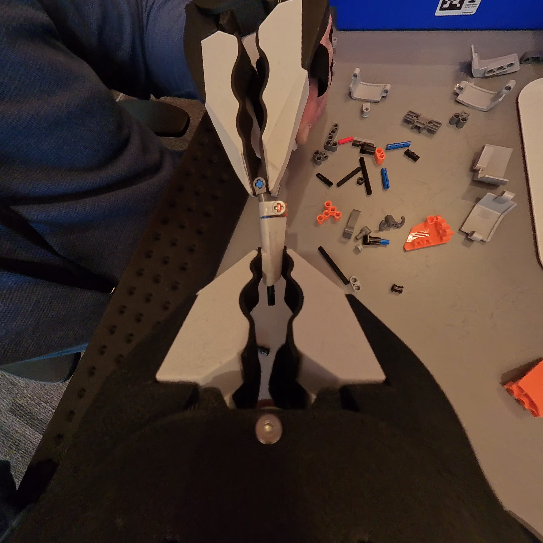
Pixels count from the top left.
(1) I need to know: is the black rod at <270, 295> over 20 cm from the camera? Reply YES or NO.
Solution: NO.
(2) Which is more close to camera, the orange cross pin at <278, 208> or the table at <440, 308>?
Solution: orange cross pin
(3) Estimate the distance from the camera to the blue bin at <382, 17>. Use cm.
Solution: 28.4
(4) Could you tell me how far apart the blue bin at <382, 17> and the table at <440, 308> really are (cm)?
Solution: 35.9
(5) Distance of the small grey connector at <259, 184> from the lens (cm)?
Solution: 13.0
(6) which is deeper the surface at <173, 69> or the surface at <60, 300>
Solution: surface at <173, 69>
